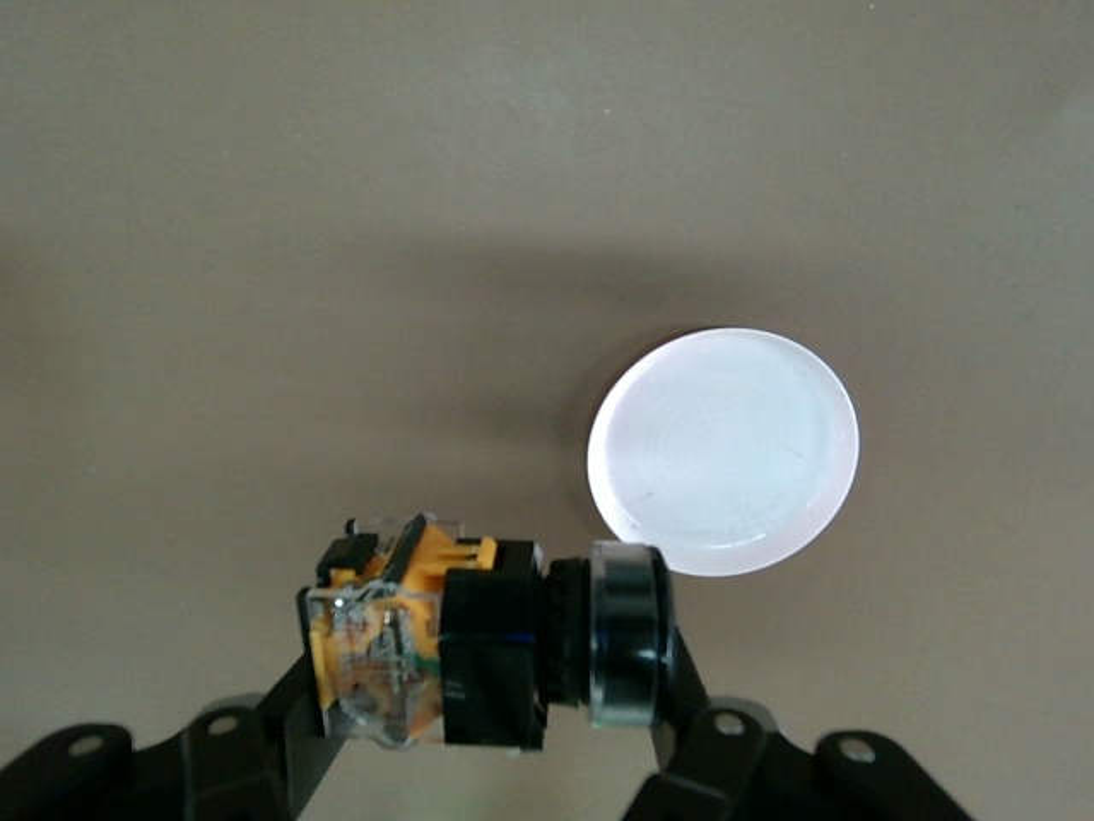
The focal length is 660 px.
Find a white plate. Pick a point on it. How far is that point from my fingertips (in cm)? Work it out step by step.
Where the fingertips would meet: pixel (508, 654), depth ≈ 16.4 cm
White plate: pixel (723, 443), depth ≈ 46.0 cm
Forward = object depth - fingertip depth = 46.0 - 16.4 = 29.6 cm
Right of the fingertips ≈ 13.0 cm
Down from the fingertips ≈ -3.9 cm
Distance = sqrt(forward^2 + right^2 + down^2) = sqrt(29.6^2 + 13.0^2 + (-3.9)^2) = 32.6 cm
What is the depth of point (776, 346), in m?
0.430
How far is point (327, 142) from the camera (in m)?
0.410
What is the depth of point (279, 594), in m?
0.516
